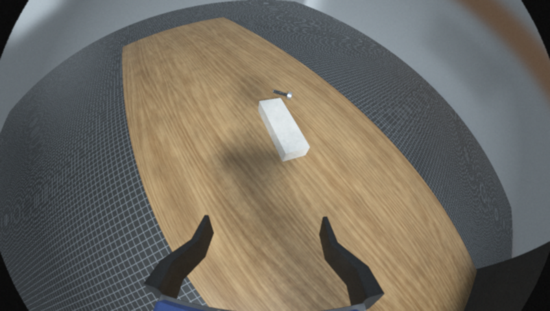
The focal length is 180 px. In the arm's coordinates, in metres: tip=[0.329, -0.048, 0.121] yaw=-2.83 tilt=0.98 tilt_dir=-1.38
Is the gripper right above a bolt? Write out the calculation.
Bolt: at (283, 94)
Going straight down, the gripper lands at: (253, 242)
Gap right in the image ≈ 0.057 m
Gap up in the image ≈ 0.367 m
Image right, in the arm's axes = (cos(yaw), sin(yaw)) = (cos(-2.83), sin(-2.83)) = (-0.952, -0.307)
Image up, in the arm's axes = (-sin(yaw), cos(yaw)) = (0.307, -0.952)
Move = gap right · image right + gap up · image up = 0.057 · (-0.952, -0.307) + 0.367 · (0.307, -0.952) = (0.058, -0.367) m
Target = tip + move = (0.329, -0.048) + (0.058, -0.367) = (0.387, -0.415) m
Length of the move = √(0.058² + (-0.367)²) = 0.372 m
Lined up (within 0.02 m)? 0.372 ≥ 0.02, so no
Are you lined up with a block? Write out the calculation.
Block: at (283, 129)
Going straight down, the gripper lands at: (253, 242)
Gap right in the image ≈ 0.049 m
Gap up in the image ≈ 0.223 m
Image right, in the arm's axes = (cos(yaw), sin(yaw)) = (cos(-2.83), sin(-2.83)) = (-0.952, -0.307)
Image up, in the arm's axes = (-sin(yaw), cos(yaw)) = (0.307, -0.952)
Move = gap right · image right + gap up · image up = 0.049 · (-0.952, -0.307) + 0.223 · (0.307, -0.952) = (0.022, -0.227) m
Target = tip + move = (0.329, -0.048) + (0.022, -0.227) = (0.351, -0.275) m
Length of the move = √(0.022² + (-0.227)²) = 0.228 m
Lined up (within 0.02 m)? 0.228 ≥ 0.02, so no
